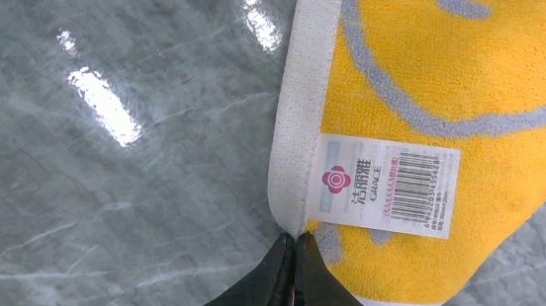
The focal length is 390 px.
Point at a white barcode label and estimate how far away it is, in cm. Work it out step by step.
Position in the image: (380, 185)
Opposite edges: (312, 175), (454, 194)
Span in pixels = √((454 − 312)² + (194 − 175)²) = 143 px
True span ≈ 5.8 cm
Distance = focal length × true span / span in pixels = 390 × 5.8 / 143 = 15.8 cm
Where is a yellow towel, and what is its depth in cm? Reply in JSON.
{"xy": [486, 59], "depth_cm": 15.0}
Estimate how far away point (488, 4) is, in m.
0.149
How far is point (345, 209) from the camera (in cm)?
16.0
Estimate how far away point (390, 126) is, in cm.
15.7
